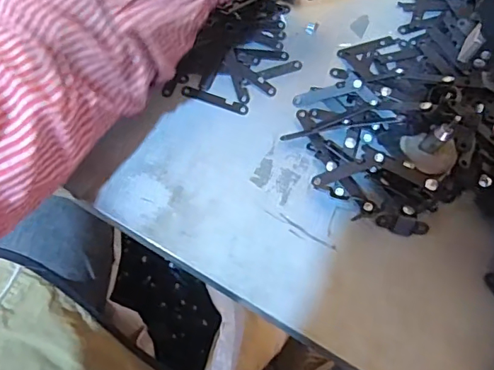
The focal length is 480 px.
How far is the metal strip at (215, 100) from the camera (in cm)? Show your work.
Opposite edges: (181, 89), (247, 110)
Actual size ~ 5.3 cm
Size in pixels = sqrt((247 - 181)**2 + (110 - 89)**2) = 69 px
Distance from the camera = focal length * actual size / size in pixels = 480 * 5.3 / 69 = 36.9 cm
